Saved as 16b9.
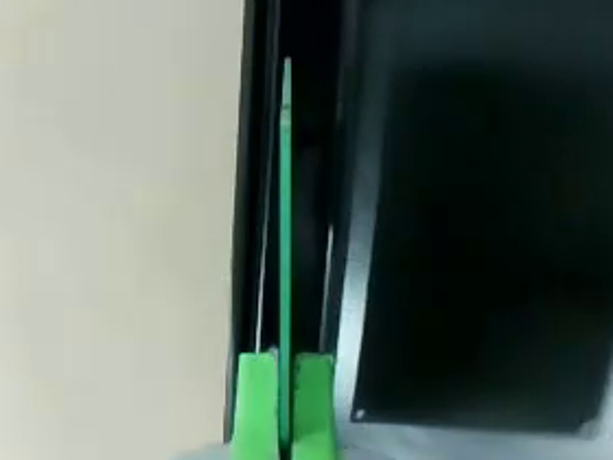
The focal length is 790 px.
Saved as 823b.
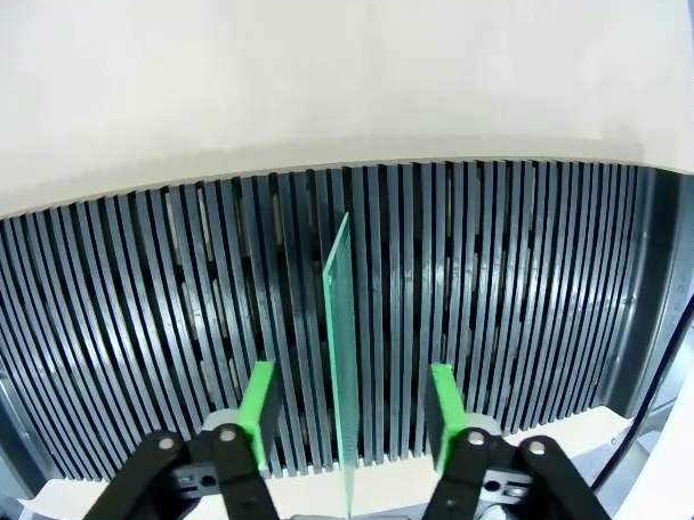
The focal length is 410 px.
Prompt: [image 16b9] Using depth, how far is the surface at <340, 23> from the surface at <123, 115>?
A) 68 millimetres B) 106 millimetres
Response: B)

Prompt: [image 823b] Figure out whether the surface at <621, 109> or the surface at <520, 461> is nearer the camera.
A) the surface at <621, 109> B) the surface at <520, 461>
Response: B)

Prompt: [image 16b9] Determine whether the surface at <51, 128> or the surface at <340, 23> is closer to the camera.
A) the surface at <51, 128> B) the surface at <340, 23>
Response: B)

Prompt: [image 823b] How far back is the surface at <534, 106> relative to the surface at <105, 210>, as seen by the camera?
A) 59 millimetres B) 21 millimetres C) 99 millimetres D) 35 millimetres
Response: D)

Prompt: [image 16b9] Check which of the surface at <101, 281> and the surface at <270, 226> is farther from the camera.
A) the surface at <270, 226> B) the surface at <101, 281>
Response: B)

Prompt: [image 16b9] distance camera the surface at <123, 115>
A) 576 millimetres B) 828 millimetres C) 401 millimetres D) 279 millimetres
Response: D)

